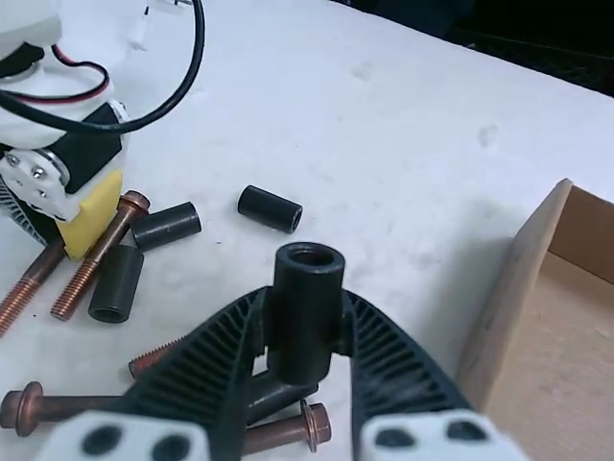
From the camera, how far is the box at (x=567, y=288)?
Estimated at 251 millimetres.
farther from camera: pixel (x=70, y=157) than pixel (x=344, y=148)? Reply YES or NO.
NO
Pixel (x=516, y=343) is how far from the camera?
227 millimetres or so.
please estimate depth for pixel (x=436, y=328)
Pixel (x=436, y=328) sits about 229 millimetres away.
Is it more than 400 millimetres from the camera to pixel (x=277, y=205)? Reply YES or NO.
NO
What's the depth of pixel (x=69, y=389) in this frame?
Approximately 192 millimetres.
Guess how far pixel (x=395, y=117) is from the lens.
It's 338 millimetres away.
